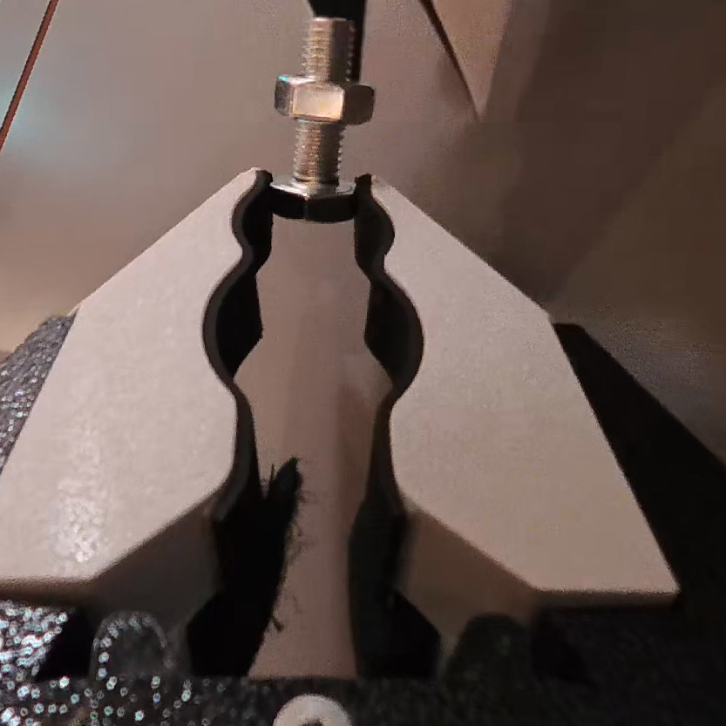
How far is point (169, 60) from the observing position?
0.863 feet

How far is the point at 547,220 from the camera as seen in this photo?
133 millimetres

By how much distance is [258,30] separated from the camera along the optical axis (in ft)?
0.73

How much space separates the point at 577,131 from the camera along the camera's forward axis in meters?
0.13

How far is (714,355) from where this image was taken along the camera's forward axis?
0.362ft

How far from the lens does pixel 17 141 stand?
381mm

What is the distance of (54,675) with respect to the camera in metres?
0.06

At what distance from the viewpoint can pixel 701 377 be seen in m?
0.11

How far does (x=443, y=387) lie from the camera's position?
8.7cm
